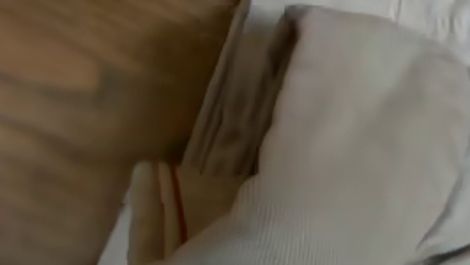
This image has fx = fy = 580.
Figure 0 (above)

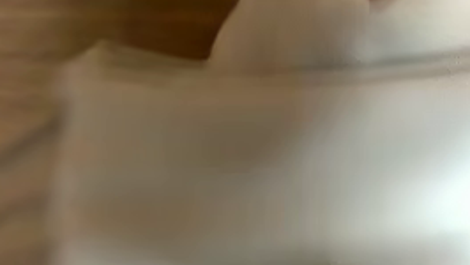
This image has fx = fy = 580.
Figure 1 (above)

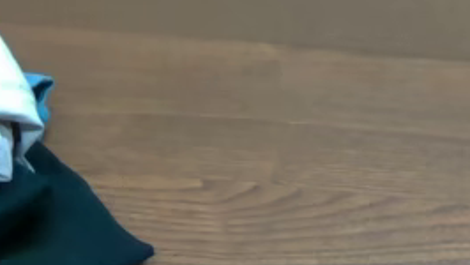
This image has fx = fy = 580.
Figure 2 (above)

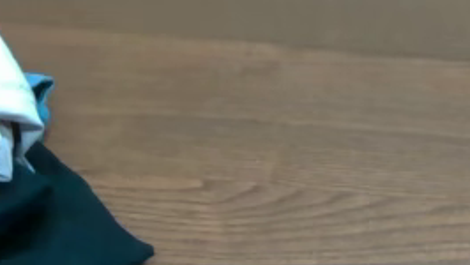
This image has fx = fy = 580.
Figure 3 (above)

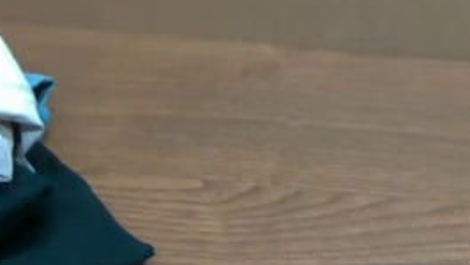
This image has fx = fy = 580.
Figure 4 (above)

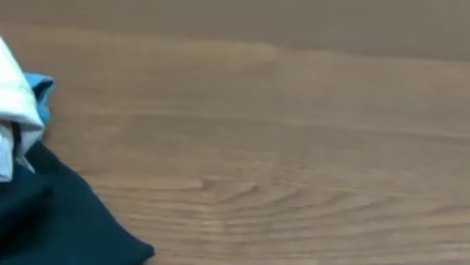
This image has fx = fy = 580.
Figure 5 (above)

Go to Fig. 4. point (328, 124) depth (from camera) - 0.476 m
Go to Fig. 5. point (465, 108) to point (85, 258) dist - 0.355 m
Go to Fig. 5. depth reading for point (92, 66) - 0.564 m
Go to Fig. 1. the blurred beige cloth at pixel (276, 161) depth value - 0.130 m
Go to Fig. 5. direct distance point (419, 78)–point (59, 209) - 0.366 m
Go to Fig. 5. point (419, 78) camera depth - 0.550 m
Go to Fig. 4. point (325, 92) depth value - 0.523 m
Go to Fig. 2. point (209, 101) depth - 0.508 m
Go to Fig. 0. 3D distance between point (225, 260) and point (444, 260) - 0.108 m
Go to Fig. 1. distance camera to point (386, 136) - 0.127 m
